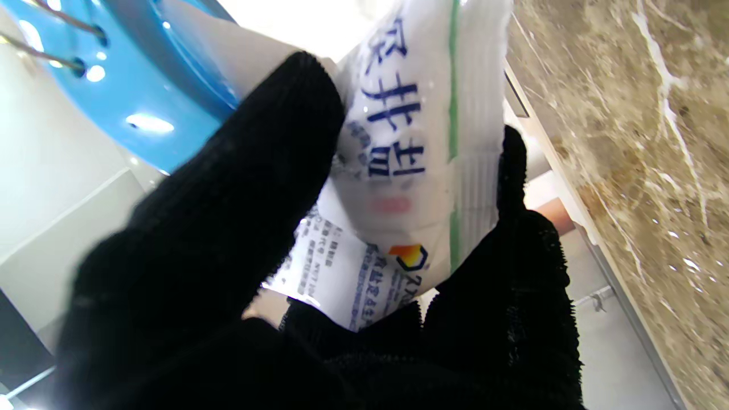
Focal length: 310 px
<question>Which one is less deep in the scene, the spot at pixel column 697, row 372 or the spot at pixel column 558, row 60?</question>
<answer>spot at pixel column 558, row 60</answer>
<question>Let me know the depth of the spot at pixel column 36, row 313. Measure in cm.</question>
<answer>65.1</answer>
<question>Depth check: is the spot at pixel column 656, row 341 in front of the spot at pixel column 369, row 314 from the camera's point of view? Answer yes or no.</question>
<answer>No</answer>
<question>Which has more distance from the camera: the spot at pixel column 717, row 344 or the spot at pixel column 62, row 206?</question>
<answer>spot at pixel column 62, row 206</answer>
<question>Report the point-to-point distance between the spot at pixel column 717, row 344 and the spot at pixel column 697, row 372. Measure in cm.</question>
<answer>10.8</answer>
